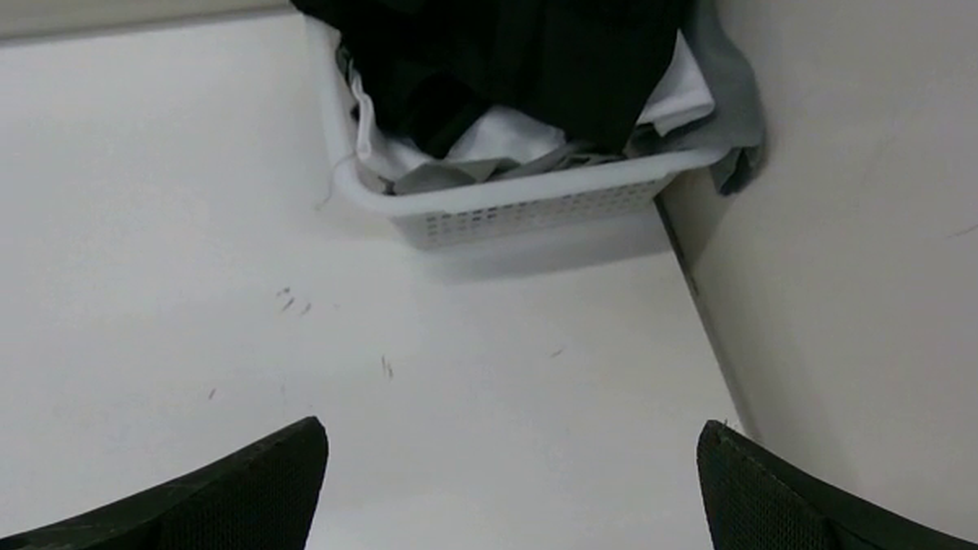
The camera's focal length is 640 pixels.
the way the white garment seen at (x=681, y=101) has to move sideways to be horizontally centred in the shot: left.
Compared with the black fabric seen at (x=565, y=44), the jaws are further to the left in the image.
